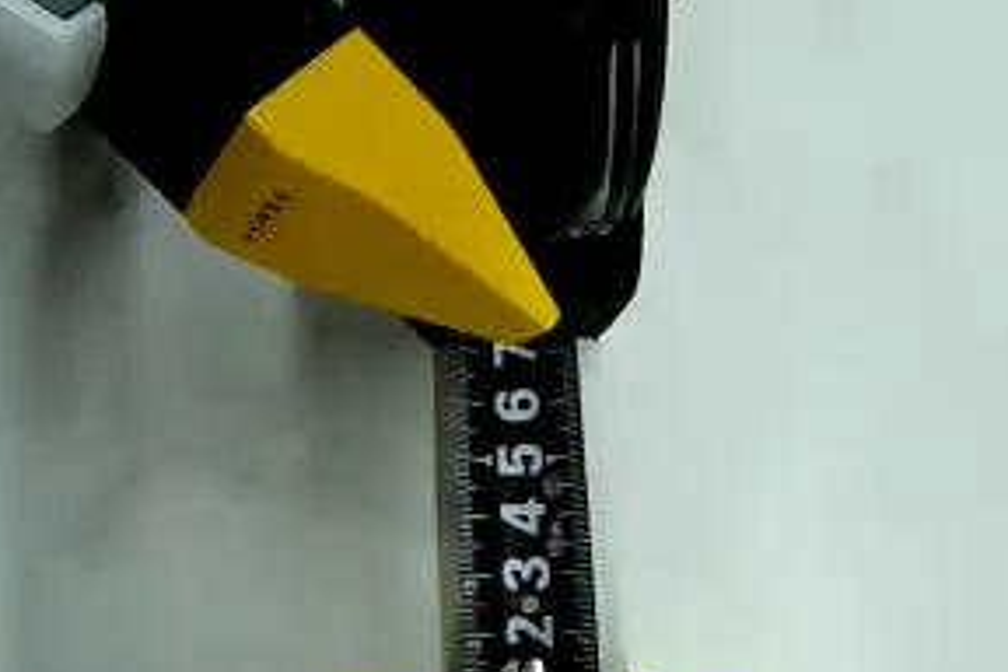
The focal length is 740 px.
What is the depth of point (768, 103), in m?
0.170
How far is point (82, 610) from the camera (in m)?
0.128
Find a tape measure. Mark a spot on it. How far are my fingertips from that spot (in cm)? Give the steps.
Where the fingertips would meet: at (557, 658), depth ≈ 12.5 cm
Tape measure: at (516, 488), depth ≈ 11.7 cm
Ahead = object depth − fingertip depth = 11.7 − 12.5 = -0.8 cm
Right of the fingertips ≈ -0.7 cm
Down from the fingertips ≈ -3.5 cm
Distance = √(ahead² + right² + down²) = √((-0.8)² + (-0.7)² + (-3.5)²) = 3.7 cm
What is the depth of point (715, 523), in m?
0.138
